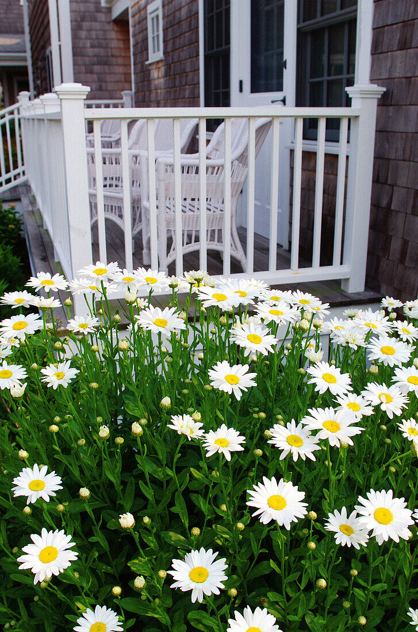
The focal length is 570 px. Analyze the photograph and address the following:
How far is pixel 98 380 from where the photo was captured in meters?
1.54

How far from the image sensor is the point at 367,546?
121cm

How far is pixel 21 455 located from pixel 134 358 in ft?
1.62

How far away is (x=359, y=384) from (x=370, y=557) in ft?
2.20

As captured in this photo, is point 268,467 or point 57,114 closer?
point 268,467

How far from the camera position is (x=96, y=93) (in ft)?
36.0

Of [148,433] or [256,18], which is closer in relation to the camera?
[148,433]

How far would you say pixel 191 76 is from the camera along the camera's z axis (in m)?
6.43

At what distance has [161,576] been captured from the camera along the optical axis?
3.33 ft

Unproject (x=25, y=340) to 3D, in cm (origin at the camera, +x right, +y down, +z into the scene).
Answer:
(-52, 7, 161)

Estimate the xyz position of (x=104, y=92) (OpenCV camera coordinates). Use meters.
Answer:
(-2.02, -4.34, 11.03)

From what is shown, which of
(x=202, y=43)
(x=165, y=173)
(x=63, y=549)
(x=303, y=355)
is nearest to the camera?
(x=63, y=549)

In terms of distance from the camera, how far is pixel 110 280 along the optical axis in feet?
10.5

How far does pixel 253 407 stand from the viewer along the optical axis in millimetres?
1606

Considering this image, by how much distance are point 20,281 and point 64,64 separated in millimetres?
7276

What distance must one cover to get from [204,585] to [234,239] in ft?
10.2

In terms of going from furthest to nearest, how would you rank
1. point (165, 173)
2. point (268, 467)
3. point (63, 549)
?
1. point (165, 173)
2. point (268, 467)
3. point (63, 549)

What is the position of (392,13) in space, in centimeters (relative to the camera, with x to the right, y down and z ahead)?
(97, -161, 301)

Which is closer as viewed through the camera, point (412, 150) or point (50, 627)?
point (50, 627)

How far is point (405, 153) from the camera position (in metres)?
3.06

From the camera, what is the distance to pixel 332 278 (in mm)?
3334

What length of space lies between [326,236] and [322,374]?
284 centimetres

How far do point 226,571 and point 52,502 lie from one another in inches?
16.9
